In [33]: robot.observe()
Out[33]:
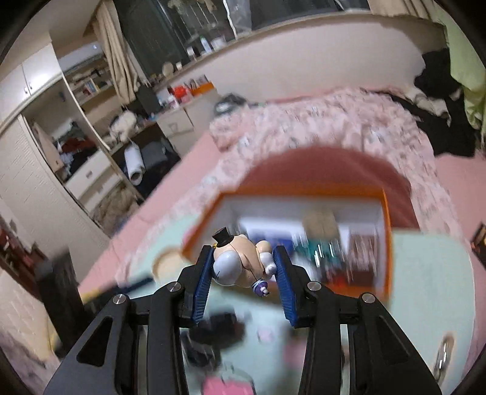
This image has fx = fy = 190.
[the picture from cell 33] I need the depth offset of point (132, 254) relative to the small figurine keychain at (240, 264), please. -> Taking the small figurine keychain at (240, 264) as the reference, point (132, 254) is farther away by 373 mm.
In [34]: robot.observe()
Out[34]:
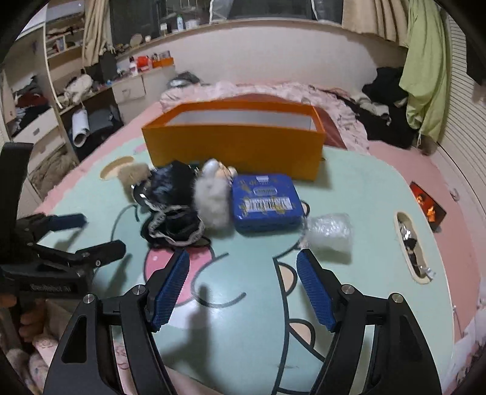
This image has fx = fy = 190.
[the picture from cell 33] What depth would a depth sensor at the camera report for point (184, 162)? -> The camera depth at point (184, 162) is 1087 mm.
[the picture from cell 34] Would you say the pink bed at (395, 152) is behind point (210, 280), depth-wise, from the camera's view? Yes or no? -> yes
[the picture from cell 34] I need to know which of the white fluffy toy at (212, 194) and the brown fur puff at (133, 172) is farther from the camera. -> Comparing the white fluffy toy at (212, 194) with the brown fur puff at (133, 172), the object at greater depth is the brown fur puff.
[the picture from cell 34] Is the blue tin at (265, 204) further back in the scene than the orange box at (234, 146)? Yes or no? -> no
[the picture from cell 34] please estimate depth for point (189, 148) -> Point (189, 148) sits 223 mm from the camera.
